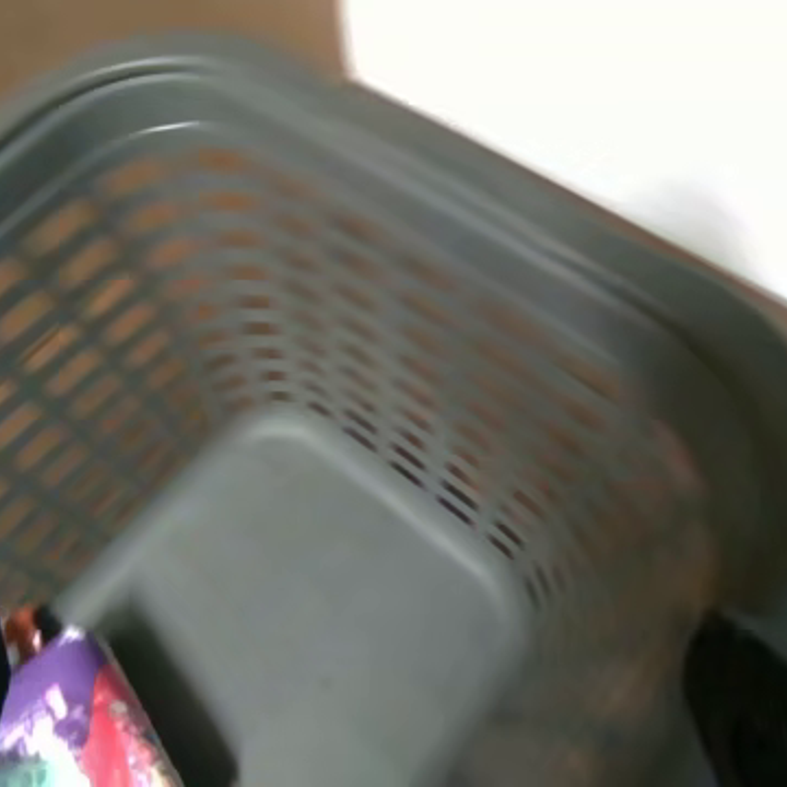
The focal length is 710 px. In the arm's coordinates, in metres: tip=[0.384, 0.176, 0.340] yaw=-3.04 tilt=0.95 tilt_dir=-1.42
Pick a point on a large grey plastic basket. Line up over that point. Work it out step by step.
Large grey plastic basket: at (219, 372)
Going straight down, the gripper lands at: (378, 740)
Error right in the image ≈ -0.086 m
Error up in the image ≈ 0.188 m
Image right, in the arm's axes = (cos(yaw), sin(yaw)) = (cos(-3.04), sin(-3.04)) = (-0.995, -0.101)
Image up, in the arm's axes = (-sin(yaw), cos(yaw)) = (0.101, -0.995)
Move = error right · image right + error up · image up = -0.086 · (-0.995, -0.101) + 0.188 · (0.101, -0.995) = (0.105, -0.178) m
Target = tip + move = (0.384, 0.176) + (0.105, -0.178) = (0.489, -0.002) m
Distance to move = √(0.105² + (-0.178)²) = 0.207 m
Already lined up (within 0.02 m)? 0.207 ≥ 0.02, so no
